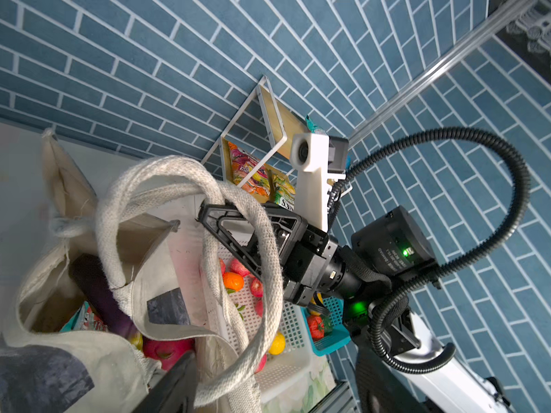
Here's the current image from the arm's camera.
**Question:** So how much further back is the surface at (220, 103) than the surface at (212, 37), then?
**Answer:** 13.4 cm.

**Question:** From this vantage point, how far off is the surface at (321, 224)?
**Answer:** 21.8 cm.

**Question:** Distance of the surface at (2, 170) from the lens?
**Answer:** 42.3 cm.

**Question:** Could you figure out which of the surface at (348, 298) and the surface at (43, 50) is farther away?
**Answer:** The surface at (43, 50).

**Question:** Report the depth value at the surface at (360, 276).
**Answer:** 22.5 cm.

